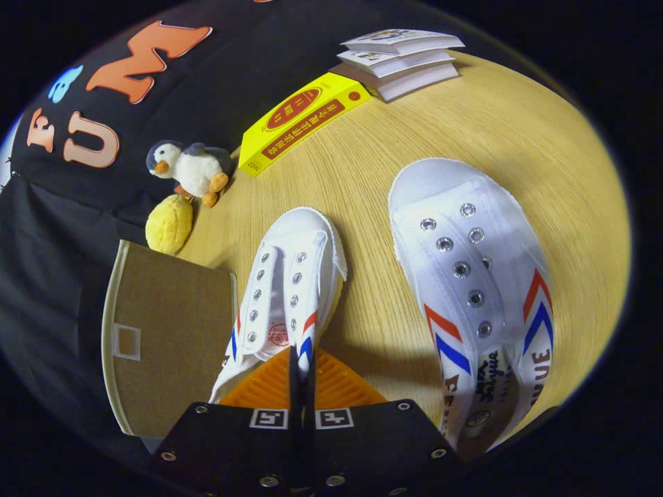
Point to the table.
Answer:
(543, 159)

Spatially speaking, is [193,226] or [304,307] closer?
[304,307]

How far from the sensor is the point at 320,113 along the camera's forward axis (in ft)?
0.977

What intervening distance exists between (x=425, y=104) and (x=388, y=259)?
0.769ft

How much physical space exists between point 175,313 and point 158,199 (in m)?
0.938

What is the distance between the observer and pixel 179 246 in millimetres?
498

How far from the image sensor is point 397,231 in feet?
0.434

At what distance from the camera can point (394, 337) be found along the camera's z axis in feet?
0.510

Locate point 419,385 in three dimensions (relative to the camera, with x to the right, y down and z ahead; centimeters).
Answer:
(6.9, 11.2, 12.7)

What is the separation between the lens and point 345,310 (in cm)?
18.8

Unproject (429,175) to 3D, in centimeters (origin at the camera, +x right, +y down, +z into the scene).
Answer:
(6.4, -5.4, 13.0)

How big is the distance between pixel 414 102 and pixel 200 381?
1.519 feet

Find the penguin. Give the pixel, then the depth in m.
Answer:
[190,168], 0.397 m

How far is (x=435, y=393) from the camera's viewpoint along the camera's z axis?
0.384 feet

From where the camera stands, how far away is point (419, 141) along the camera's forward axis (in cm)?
20.2

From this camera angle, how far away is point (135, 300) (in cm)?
16.1

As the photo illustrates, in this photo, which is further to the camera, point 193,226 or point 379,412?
point 193,226

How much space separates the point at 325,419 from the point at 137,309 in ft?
0.714

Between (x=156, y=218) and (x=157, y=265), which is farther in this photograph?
(x=156, y=218)
